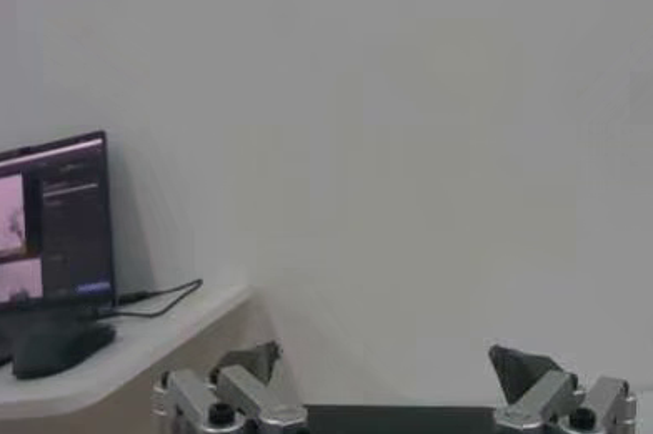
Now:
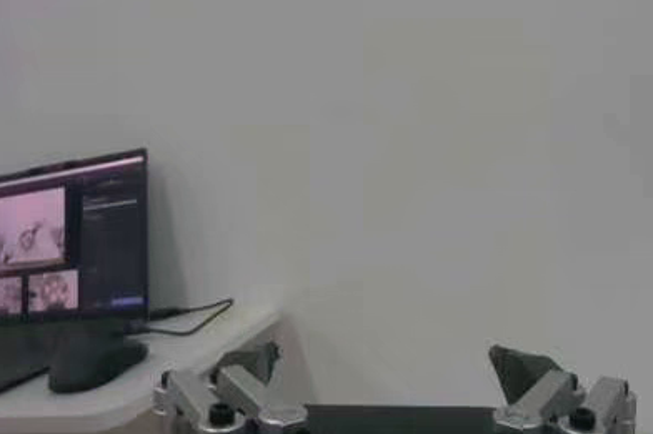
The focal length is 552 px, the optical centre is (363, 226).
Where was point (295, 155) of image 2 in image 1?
[258, 131]
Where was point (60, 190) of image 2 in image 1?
[17, 177]
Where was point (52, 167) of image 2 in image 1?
[7, 154]
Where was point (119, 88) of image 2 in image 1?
[72, 70]
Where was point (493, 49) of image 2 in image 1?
[452, 16]
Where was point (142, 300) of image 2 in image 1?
[109, 285]
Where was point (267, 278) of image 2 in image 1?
[235, 257]
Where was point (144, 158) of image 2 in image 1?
[103, 141]
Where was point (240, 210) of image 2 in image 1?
[205, 189]
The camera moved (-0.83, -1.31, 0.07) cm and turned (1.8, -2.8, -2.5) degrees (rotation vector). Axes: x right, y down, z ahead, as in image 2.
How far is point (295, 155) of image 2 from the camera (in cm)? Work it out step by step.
Same point in image 1: (258, 131)
Lens distortion: small
Corrected for the turn = (258, 131) rotated by (-1.8, 2.8, 2.5) degrees = (290, 146)
Disparity in y = 146 - 155 = -9 px, too small to triangulate
Depth ~ 77.3 cm
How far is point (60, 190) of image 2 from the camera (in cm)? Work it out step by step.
Same point in image 1: (17, 177)
Lens distortion: small
Corrected for the turn = (17, 177) rotated by (-1.8, 2.8, 2.5) degrees = (56, 182)
Disparity in y = 182 - 190 = -8 px, too small to triangulate
Depth ~ 85.6 cm
